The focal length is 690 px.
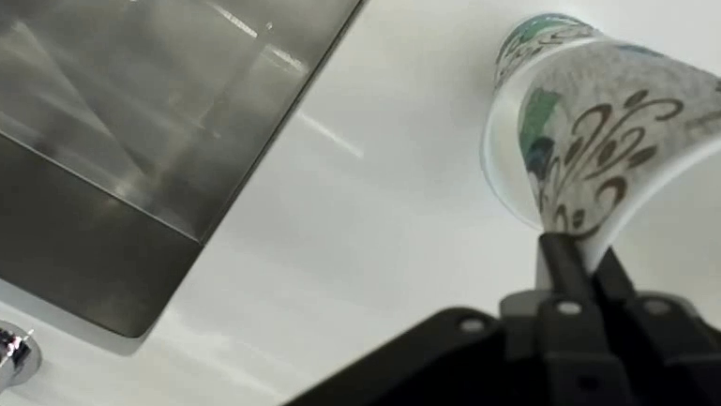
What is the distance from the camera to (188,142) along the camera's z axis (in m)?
0.617

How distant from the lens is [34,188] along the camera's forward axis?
599mm

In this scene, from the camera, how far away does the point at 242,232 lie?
0.448m

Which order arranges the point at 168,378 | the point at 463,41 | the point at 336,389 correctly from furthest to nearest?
the point at 168,378 → the point at 463,41 → the point at 336,389

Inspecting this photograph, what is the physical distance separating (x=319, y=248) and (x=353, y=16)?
0.486 ft

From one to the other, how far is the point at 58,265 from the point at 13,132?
14.8 cm

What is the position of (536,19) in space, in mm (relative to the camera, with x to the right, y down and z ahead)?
(94, -98, 359)

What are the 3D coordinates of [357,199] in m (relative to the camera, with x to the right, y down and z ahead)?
(-0.001, -0.002, 0.429)

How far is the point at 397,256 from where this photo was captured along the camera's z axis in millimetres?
446

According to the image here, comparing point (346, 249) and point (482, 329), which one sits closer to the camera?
point (482, 329)

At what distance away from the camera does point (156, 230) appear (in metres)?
0.644

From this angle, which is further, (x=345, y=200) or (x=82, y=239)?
(x=82, y=239)

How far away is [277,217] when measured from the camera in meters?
0.440

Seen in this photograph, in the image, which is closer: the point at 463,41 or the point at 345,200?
the point at 463,41

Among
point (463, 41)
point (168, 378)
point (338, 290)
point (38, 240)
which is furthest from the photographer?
point (38, 240)

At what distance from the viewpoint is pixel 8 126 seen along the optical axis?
2.040ft

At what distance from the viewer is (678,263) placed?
0.203m

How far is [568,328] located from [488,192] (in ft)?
0.999

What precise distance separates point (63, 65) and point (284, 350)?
30.6cm

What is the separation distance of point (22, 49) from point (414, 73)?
36.8cm

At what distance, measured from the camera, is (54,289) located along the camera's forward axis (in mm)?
525

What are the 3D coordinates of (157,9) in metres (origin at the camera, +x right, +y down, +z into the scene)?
(-0.159, -0.153, 0.572)

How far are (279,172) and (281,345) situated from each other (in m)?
0.134
